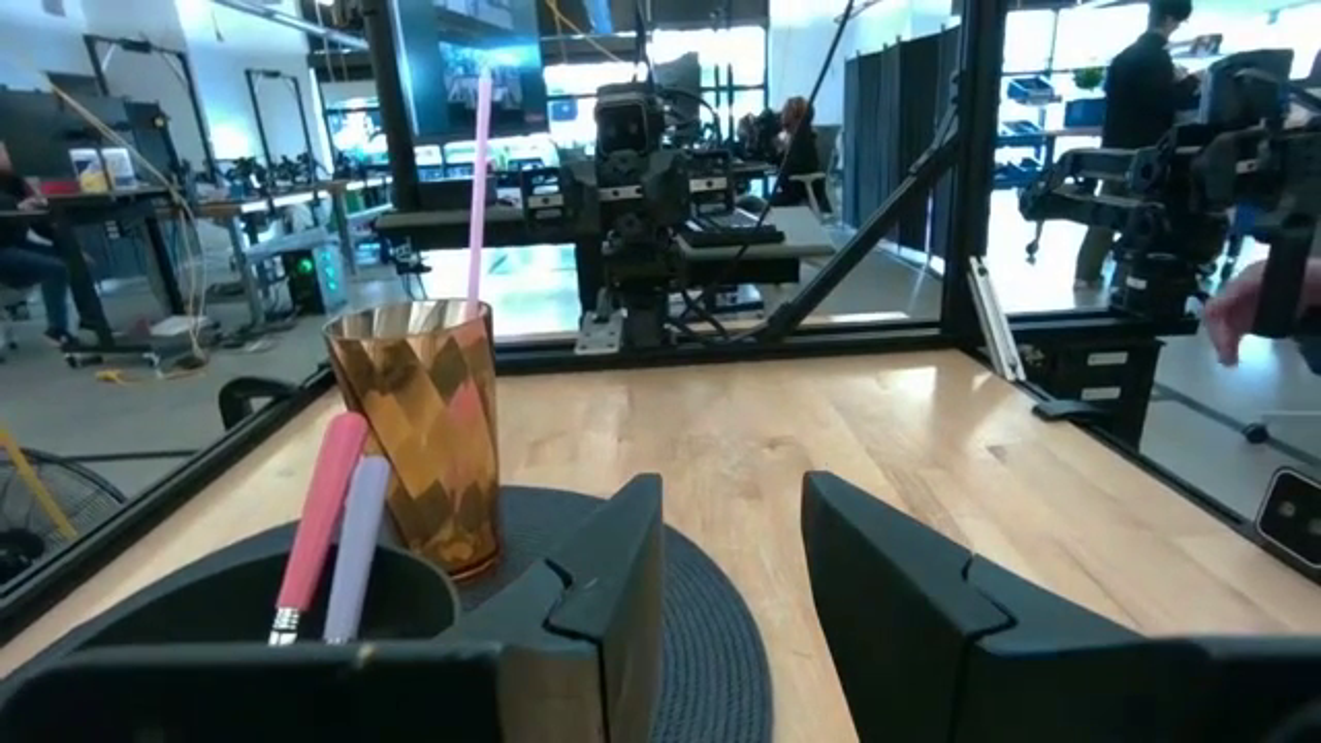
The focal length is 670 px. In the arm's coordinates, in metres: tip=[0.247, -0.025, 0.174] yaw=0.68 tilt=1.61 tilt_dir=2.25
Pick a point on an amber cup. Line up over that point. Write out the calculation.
Amber cup: at (409, 347)
Going straight down, the gripper lands: below the picture
Offset right in the picture ≈ -0.144 m
Offset up in the picture ≈ 0.227 m
Picture right, in the arm's axes = (cos(yaw), sin(yaw)) = (cos(0.68), sin(0.68)) = (0.778, 0.629)
Picture up, in the arm's axes = (-sin(yaw), cos(yaw)) = (-0.629, 0.778)
Move = offset right · picture right + offset up · picture up = -0.144 · (0.778, 0.629) + 0.227 · (-0.629, 0.778) = (-0.255, 0.086) m
Target = tip + move = (0.247, -0.025) + (-0.255, 0.086) = (-0.008, 0.061) m
Length of the move = √((-0.255)² + 0.086²) = 0.269 m
Already lined up (within 0.02 m)? 0.269 ≥ 0.02, so no
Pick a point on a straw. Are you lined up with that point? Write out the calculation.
Straw: at (475, 256)
Going straight down, the gripper lands: below the picture
Offset right in the picture ≈ -0.123 m
Offset up in the picture ≈ 0.293 m
Picture right, in the arm's axes = (cos(yaw), sin(yaw)) = (cos(0.68), sin(0.68)) = (0.778, 0.629)
Picture up, in the arm's axes = (-sin(yaw), cos(yaw)) = (-0.629, 0.778)
Move = offset right · picture right + offset up · picture up = -0.123 · (0.778, 0.629) + 0.293 · (-0.629, 0.778) = (-0.280, 0.151) m
Target = tip + move = (0.247, -0.025) + (-0.280, 0.151) = (-0.033, 0.126) m
Length of the move = √((-0.280)² + 0.151²) = 0.318 m
Lined up (within 0.02 m)? 0.318 ≥ 0.02, so no
